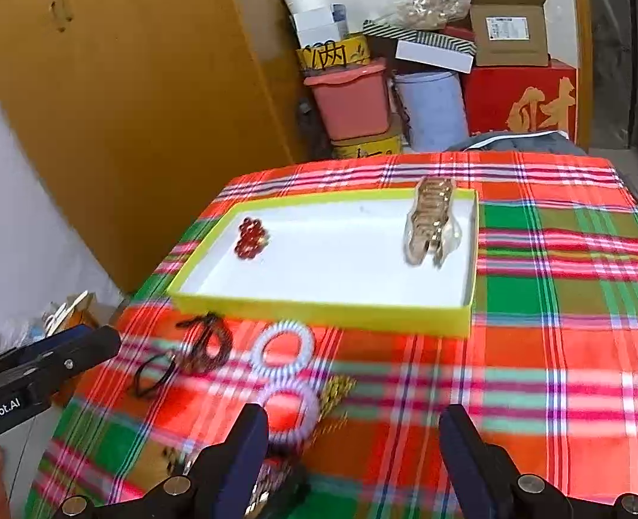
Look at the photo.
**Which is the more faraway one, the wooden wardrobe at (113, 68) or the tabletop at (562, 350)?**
Between the wooden wardrobe at (113, 68) and the tabletop at (562, 350), the more distant from the lens is the wooden wardrobe.

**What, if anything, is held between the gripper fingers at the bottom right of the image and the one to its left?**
Nothing.

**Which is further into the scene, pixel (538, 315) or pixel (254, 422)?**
Between pixel (538, 315) and pixel (254, 422), the one lying at greater depth is pixel (538, 315).

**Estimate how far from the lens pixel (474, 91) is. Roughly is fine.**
The distance from the camera to pixel (474, 91) comes out to 94 cm.

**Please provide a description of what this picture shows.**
Robotic gripper fingers are positioned over a table with a plaid cloth, on which hair accessories and a shallow box with a yellow-green rim are arranged, while containers and boxes are stacked in the background.

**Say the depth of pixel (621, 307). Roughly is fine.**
Pixel (621, 307) sits 21 cm from the camera.

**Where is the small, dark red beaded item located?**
It is inside the shallow white box, near its left side.

